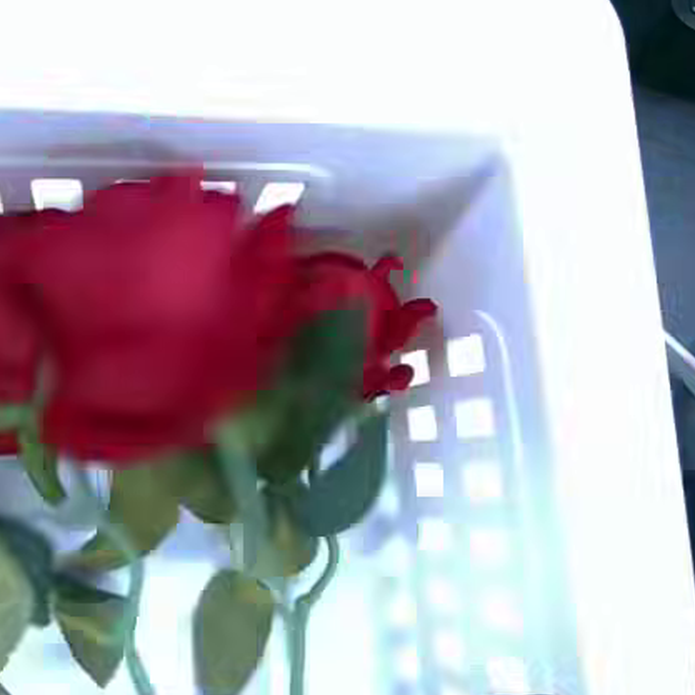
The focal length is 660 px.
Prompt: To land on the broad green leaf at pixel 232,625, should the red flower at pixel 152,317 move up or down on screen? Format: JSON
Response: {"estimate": "down"}

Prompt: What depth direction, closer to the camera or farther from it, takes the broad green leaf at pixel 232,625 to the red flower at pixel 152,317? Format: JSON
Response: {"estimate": "closer"}

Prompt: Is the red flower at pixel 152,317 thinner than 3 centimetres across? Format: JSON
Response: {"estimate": false}

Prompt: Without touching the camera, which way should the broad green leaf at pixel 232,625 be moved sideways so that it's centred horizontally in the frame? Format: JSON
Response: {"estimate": "right"}

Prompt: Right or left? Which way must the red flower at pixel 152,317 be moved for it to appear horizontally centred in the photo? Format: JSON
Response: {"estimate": "right"}

